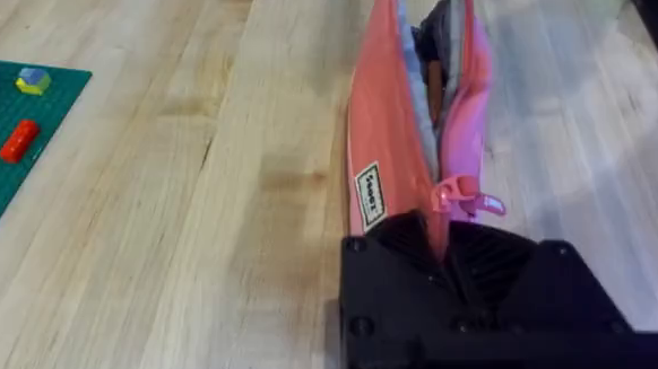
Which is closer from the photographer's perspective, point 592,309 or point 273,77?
point 592,309

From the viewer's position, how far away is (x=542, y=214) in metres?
0.281

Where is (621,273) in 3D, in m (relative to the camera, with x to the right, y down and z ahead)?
(0.186, 0.057, 0.260)

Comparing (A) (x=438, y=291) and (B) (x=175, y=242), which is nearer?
(A) (x=438, y=291)

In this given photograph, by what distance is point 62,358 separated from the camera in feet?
0.756

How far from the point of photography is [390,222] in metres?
0.171

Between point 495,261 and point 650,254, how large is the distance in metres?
0.191

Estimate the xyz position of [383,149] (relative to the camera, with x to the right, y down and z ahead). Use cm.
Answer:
(2.8, -1.8, 21.0)

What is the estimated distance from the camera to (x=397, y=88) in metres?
0.207

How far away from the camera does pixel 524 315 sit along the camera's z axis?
121 mm

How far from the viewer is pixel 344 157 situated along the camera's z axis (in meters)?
0.303

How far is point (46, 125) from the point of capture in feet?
1.020

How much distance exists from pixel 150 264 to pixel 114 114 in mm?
133

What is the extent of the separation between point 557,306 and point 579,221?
0.185m

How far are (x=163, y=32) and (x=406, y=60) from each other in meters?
0.258

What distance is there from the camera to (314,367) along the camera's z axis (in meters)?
0.229

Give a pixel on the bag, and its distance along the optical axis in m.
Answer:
(389, 125), 0.208 m

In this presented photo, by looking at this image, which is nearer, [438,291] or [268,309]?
[438,291]
